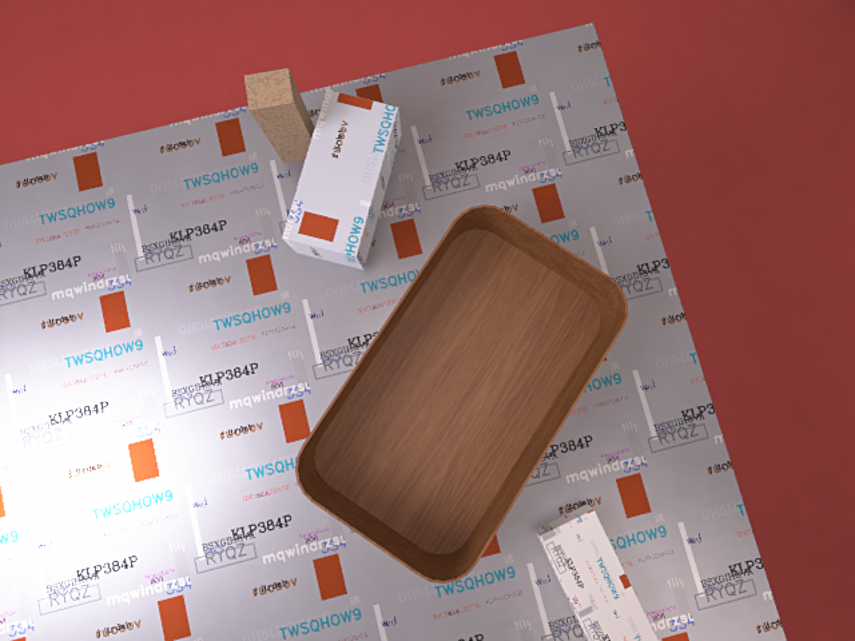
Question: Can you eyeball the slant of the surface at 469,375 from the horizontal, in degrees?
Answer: About 0 degrees.

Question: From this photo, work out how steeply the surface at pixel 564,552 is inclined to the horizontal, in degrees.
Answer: About 0 degrees.

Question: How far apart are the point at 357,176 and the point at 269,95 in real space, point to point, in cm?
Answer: About 12.3 centimeters.

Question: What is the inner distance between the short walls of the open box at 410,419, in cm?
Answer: About 36.6 centimeters.

